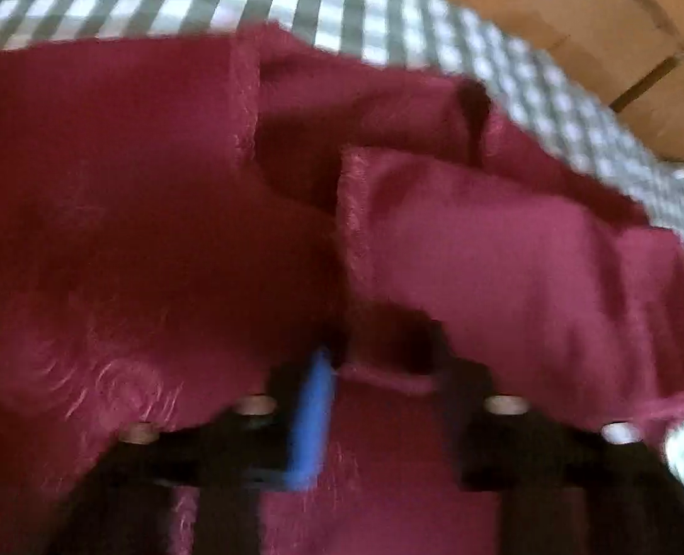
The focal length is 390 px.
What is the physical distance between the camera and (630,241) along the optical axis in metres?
0.202

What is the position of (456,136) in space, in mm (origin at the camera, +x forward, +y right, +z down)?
(206, 66, -81)

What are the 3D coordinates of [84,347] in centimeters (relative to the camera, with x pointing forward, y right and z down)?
(10.5, -8.4, 2.5)

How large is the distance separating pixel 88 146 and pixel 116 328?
6.9cm

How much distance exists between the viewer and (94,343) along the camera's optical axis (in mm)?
107

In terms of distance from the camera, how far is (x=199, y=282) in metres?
0.127

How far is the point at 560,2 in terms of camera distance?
0.253 meters

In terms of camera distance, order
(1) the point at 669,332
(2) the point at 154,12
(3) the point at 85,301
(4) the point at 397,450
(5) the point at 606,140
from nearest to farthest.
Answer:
(3) the point at 85,301 → (4) the point at 397,450 → (2) the point at 154,12 → (1) the point at 669,332 → (5) the point at 606,140

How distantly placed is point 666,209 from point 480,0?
325 millimetres

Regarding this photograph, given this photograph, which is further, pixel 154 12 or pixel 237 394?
pixel 154 12

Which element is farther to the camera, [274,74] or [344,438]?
[274,74]

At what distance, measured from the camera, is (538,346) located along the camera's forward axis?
15.6cm

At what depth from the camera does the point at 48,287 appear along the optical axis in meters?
0.104

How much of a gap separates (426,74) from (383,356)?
0.584ft

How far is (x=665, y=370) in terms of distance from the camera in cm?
17.6

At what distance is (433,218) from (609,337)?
0.415 feet

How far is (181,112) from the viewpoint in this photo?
0.445ft

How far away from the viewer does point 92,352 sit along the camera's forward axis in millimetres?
106

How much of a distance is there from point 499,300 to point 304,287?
0.078 m

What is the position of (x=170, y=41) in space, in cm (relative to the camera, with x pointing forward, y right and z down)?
(14.0, -8.1, -10.4)

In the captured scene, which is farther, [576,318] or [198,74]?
[576,318]

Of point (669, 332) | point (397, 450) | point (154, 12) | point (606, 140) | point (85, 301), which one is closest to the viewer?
point (85, 301)

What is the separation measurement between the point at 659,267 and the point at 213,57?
294 millimetres
